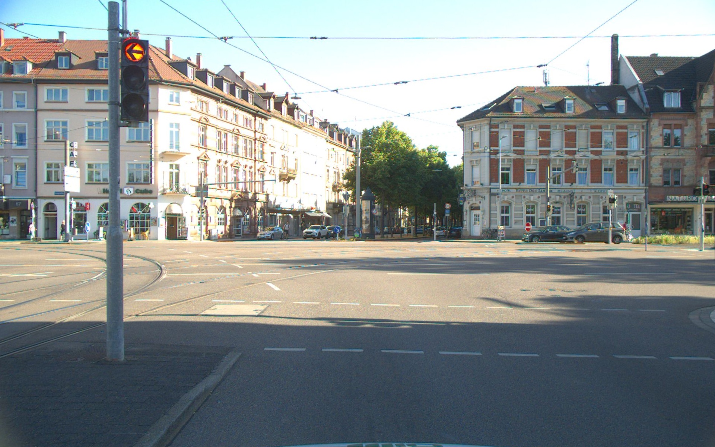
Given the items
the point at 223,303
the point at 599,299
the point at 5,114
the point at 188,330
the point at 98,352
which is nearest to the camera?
the point at 98,352

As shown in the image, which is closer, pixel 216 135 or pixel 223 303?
pixel 223 303

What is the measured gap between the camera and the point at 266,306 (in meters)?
10.1

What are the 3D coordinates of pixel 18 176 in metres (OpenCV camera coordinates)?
(-32.87, -3.98, 57.34)

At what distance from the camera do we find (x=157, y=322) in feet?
27.8

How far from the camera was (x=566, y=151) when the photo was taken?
191ft

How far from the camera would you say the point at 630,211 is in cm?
5842

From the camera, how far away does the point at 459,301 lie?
1134 centimetres

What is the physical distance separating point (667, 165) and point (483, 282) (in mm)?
51502

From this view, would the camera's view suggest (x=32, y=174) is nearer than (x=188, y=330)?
No

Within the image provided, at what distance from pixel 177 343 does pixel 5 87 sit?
198 feet

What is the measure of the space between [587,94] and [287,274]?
5356cm

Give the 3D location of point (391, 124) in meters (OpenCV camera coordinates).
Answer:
(3.28, -10.61, 70.53)

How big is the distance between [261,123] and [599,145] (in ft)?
130

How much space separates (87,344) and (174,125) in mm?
53964

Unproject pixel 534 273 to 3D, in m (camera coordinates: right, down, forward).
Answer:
(4.89, 1.47, 17.14)

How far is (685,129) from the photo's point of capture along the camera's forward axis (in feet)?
191

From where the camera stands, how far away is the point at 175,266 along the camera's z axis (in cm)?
1888

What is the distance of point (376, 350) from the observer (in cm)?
718

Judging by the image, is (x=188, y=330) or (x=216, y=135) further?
(x=216, y=135)

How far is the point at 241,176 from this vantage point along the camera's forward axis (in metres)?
70.0

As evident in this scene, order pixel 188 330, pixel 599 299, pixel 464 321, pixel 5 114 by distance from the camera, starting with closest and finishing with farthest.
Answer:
pixel 188 330
pixel 464 321
pixel 599 299
pixel 5 114

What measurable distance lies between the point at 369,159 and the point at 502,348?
62.0 meters
